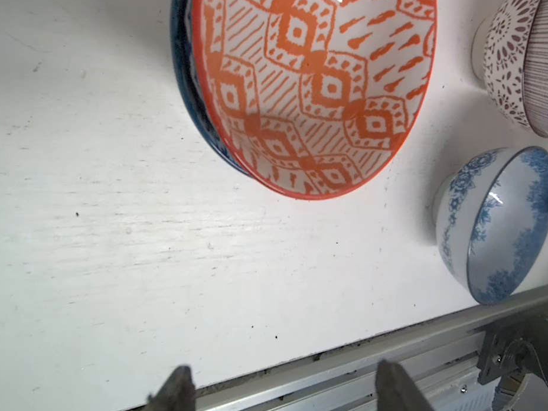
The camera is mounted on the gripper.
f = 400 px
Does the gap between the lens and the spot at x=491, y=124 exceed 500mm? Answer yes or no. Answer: No.
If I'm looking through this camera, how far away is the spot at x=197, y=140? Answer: 205mm.
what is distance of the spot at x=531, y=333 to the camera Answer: 478mm.
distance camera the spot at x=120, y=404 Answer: 233mm.
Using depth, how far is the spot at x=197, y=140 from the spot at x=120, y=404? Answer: 142mm.
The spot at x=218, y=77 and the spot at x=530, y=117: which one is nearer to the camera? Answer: The spot at x=218, y=77.
